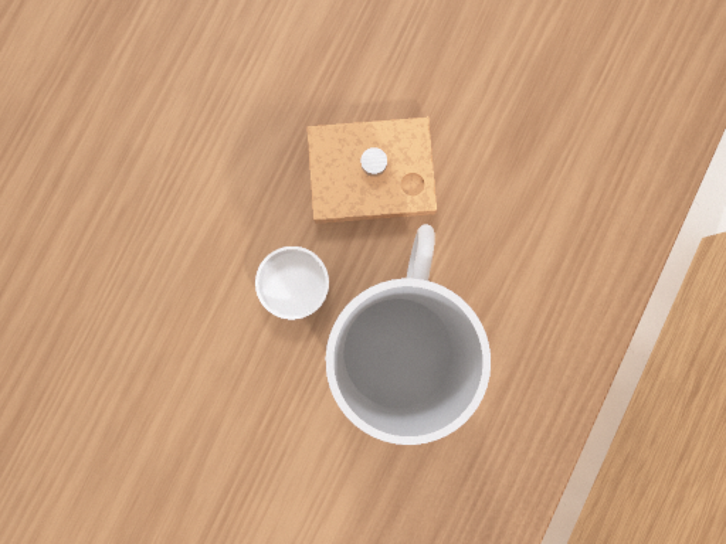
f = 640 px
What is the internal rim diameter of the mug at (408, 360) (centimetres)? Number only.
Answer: 8.4
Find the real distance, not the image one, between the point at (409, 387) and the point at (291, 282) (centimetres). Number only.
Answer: 11.6
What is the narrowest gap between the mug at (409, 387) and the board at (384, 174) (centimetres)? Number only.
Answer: 3.1
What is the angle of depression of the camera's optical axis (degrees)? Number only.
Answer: 85
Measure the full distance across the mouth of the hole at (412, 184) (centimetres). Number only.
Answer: 1.7
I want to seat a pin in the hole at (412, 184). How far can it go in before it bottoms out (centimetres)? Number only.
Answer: 0.5
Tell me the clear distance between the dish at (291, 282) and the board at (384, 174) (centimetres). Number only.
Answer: 2.2
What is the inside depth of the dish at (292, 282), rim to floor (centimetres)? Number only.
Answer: 1.2
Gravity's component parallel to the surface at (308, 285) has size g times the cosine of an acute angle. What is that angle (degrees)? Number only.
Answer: 90
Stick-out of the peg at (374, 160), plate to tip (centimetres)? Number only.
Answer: 1.0
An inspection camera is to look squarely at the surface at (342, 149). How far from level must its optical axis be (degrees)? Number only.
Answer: 90
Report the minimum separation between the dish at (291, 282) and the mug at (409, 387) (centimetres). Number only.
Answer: 2.1
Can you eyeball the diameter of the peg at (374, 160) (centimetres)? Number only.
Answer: 1.9
